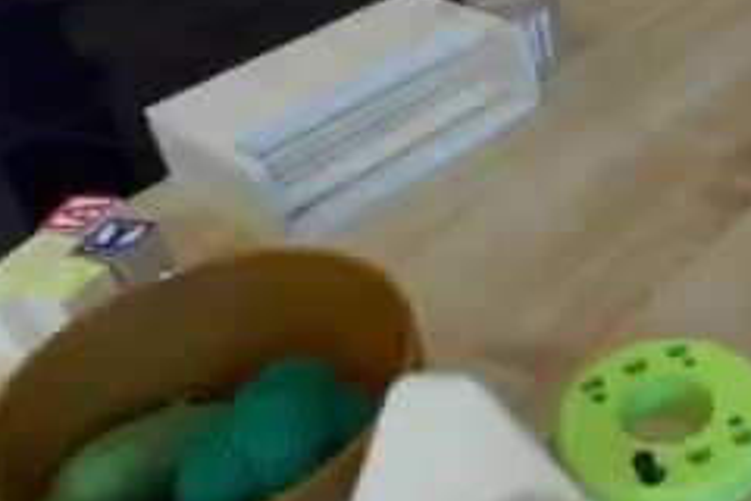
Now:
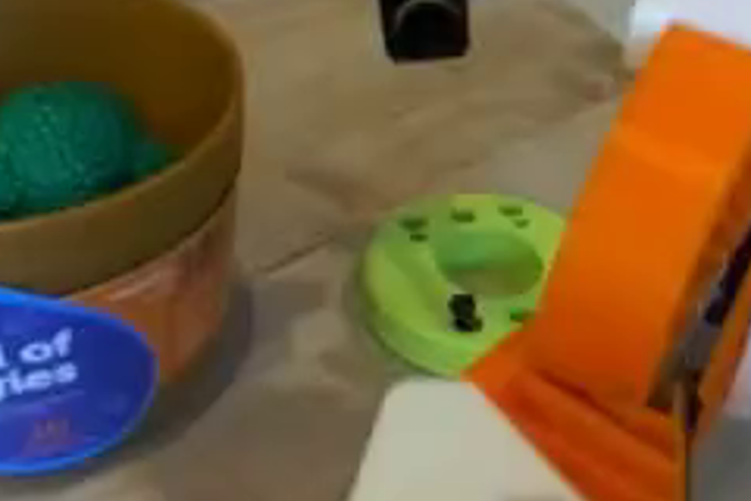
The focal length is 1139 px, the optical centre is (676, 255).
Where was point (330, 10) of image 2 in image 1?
[496, 180]
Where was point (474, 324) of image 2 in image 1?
[657, 475]
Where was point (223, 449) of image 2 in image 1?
out of view
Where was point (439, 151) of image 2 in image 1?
[610, 298]
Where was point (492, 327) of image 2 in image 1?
[674, 474]
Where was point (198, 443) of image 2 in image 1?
out of view
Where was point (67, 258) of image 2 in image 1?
out of view
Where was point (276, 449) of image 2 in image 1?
out of view
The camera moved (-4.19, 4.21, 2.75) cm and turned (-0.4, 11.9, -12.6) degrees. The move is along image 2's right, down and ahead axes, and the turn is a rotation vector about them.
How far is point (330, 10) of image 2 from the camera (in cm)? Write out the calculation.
In image 1: (496, 180)
Lens distortion: small
With the camera's turn undone = (496, 180) rotated by (0.4, -11.9, 12.6) degrees = (267, 101)
Parallax in y = 101 − 10 = 91 px
Pixels from centre = 101 − 255 = -154 px
Depth = (focal length × move down − pixels from centre × move ahead) ÷ parallax = (1139 × 4.21 − (-154) × 2.75) ÷ 91 = (4795.19 − (-423.5)) ÷ 91 = 5218.69 ÷ 91 = 57.3 cm
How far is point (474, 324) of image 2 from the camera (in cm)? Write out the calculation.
In image 1: (657, 475)
Lens distortion: small
With the camera's turn undone = (657, 475) rotated by (0.4, -11.9, 12.6) degrees = (369, 437)
Parallax in y = 437 − 324 = 113 px
Pixels from centre = 437 − 255 = 182 px
Depth = (focal length × move down − pixels from centre × move ahead) ÷ parallax = (1139 × 4.21 − 182 × 2.75) ÷ 113 = (4795.19 − 500.5) ÷ 113 = 4294.69 ÷ 113 = 38.0 cm
